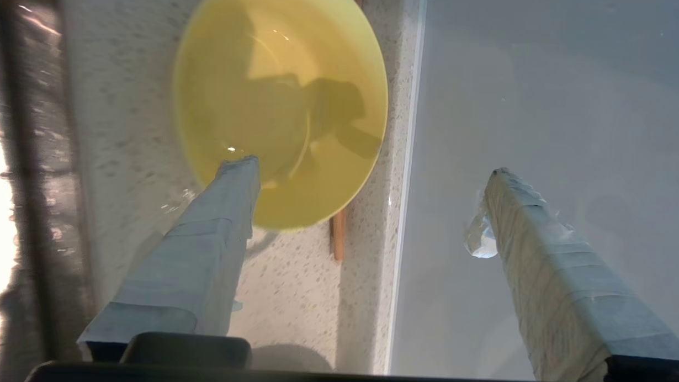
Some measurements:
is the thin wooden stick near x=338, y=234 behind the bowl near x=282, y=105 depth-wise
Yes.

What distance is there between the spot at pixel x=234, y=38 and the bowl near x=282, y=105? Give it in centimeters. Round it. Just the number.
4

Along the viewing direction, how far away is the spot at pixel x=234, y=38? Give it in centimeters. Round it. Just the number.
19

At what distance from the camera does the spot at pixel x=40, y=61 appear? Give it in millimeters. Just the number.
147

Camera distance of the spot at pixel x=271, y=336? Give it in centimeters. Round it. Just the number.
26

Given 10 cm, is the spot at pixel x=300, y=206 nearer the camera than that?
No.

